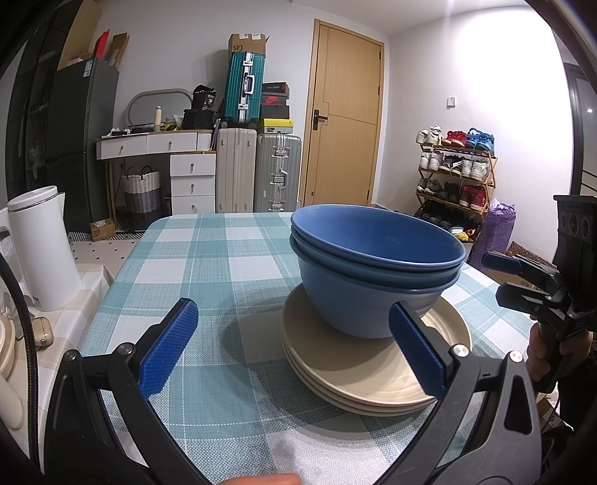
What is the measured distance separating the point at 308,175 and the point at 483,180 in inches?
82.65

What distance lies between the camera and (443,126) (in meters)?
2.029

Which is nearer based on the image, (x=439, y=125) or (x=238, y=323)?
(x=238, y=323)

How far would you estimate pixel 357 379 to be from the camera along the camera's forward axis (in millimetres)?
184

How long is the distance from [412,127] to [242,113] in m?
2.181

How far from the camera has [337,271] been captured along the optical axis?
0.568 ft

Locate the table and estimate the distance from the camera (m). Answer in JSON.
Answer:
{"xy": [224, 261], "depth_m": 0.424}

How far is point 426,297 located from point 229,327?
0.225m

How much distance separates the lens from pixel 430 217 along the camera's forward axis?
207.4 centimetres

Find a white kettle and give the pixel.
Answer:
[41, 250]

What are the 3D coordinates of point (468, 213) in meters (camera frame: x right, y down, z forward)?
(1.668, -0.168, 1.697)

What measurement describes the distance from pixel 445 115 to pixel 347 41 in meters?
1.717

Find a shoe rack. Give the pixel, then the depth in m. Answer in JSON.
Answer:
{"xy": [455, 175], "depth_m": 1.644}

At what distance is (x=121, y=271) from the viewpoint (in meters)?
0.329

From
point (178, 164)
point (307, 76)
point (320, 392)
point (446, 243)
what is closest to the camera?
point (320, 392)

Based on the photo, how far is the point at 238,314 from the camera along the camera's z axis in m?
0.289

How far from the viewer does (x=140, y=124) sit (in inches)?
74.40

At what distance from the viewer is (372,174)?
3.273m

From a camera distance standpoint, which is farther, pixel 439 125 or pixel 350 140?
pixel 350 140

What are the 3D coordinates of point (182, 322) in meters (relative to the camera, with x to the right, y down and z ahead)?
(-0.049, 0.041, 0.089)
